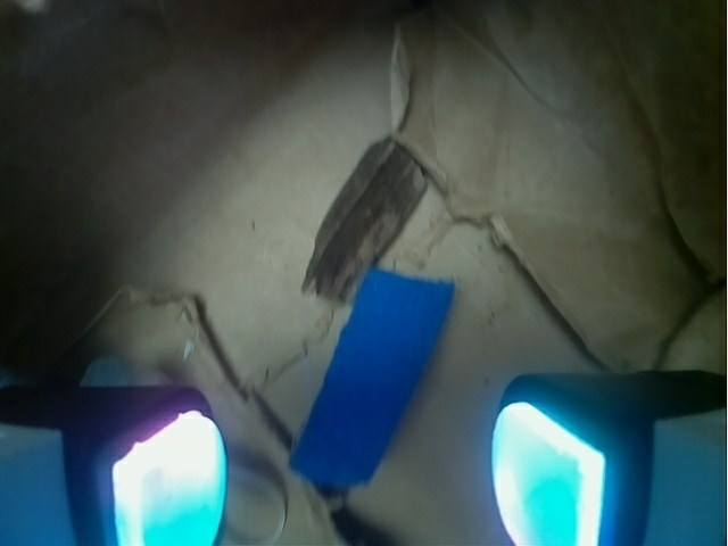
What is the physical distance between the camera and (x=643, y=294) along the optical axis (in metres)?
0.12

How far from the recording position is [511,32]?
12.7cm

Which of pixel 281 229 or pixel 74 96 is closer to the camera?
pixel 74 96

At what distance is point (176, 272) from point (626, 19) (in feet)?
0.55

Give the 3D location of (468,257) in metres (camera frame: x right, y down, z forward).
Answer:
(0.044, -0.008, 0.137)

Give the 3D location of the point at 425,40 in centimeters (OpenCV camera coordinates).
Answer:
(2.9, -8.7, 13.4)

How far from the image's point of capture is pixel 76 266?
0.13m

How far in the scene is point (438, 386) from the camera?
134mm

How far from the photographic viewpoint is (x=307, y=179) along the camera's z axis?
5.52 inches

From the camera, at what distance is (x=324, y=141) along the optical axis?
14.0 centimetres

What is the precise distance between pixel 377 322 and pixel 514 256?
0.06m

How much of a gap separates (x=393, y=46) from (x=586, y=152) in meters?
0.08

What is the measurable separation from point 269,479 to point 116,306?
85 millimetres

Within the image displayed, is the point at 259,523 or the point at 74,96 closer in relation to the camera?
the point at 74,96

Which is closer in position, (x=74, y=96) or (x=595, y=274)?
(x=74, y=96)

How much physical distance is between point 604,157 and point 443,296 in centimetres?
8.3

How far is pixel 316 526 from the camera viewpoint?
0.427 feet

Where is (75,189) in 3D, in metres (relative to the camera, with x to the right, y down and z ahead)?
(-0.089, -0.029, 0.118)

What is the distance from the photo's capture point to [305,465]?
0.12 m

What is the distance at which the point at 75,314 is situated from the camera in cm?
13.5
